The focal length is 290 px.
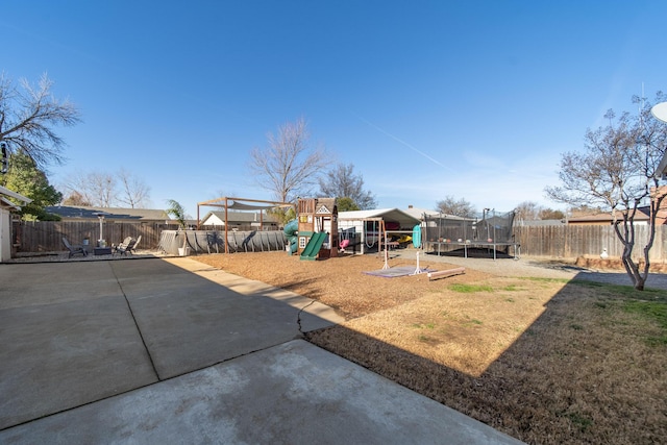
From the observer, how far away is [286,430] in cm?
201

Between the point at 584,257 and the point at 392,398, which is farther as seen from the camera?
the point at 584,257

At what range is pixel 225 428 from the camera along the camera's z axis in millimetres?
2029

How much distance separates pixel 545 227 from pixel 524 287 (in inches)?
434

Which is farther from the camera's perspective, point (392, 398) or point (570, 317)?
point (570, 317)

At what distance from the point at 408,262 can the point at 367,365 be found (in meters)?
10.4

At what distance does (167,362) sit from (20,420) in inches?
42.7

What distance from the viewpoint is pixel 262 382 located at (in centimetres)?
264

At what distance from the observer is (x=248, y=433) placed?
1.98 metres

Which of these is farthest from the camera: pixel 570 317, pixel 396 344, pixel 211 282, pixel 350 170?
pixel 350 170

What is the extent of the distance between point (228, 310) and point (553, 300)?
6.24m

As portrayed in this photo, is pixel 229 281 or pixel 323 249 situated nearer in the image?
pixel 229 281

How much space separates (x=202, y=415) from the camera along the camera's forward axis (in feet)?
7.12

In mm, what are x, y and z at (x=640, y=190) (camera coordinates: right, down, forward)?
(10630, -1119, 10164)

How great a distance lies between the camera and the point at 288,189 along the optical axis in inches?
1201

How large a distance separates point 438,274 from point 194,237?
1285cm

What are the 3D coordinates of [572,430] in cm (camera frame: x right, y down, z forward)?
(166, 145, 204)

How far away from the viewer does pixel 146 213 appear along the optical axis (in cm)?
3359

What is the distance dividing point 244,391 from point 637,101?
1344 cm

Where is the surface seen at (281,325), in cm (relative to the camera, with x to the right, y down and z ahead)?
(-75, 151, 429)

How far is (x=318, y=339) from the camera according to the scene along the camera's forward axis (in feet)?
12.4

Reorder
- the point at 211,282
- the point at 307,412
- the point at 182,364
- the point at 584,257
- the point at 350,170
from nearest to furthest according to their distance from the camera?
the point at 307,412
the point at 182,364
the point at 211,282
the point at 584,257
the point at 350,170

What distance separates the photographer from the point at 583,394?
249cm
